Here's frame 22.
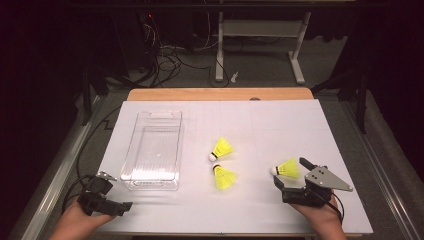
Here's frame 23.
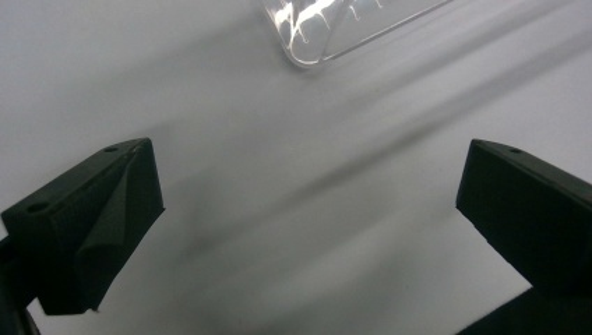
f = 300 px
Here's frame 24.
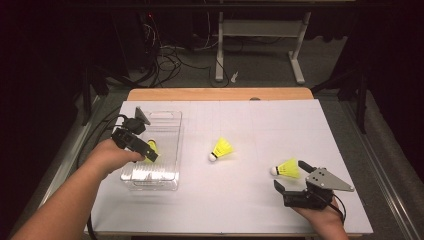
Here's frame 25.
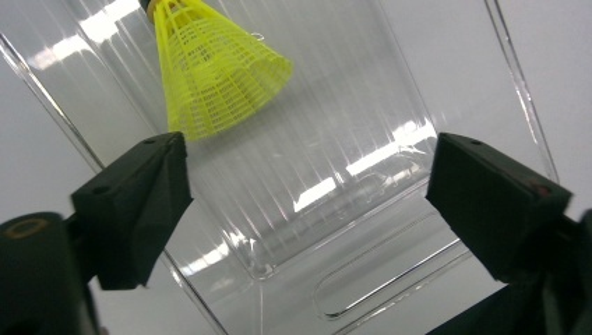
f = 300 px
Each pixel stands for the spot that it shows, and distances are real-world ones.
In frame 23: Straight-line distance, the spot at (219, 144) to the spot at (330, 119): 0.041 m.
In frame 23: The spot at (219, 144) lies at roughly 0.108 m from the camera.
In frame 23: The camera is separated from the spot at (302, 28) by 0.112 m.
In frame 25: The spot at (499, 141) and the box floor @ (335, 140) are 0.118 m apart.
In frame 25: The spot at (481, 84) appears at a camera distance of 0.199 m.
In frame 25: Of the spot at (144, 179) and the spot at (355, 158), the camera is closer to the spot at (144, 179).
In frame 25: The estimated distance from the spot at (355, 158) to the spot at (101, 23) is 0.162 m.
